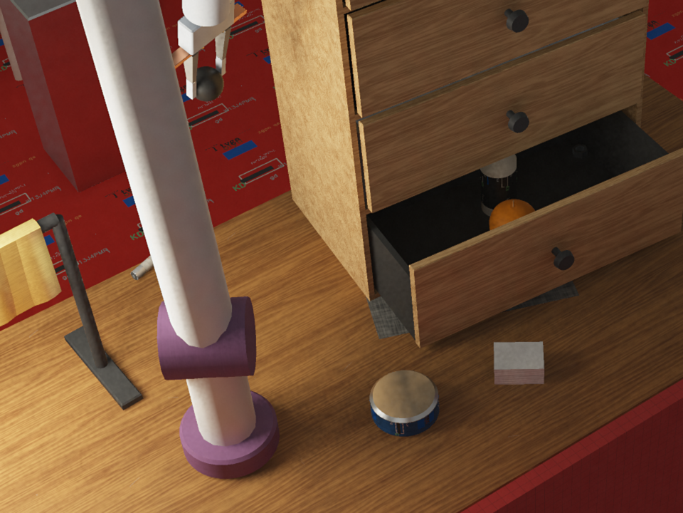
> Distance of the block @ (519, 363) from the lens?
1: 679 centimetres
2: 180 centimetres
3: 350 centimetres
2
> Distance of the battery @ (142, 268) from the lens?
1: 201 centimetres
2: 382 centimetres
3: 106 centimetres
1
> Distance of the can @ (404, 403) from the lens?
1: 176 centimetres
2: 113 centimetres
1
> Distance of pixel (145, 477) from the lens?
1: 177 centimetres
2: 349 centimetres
1
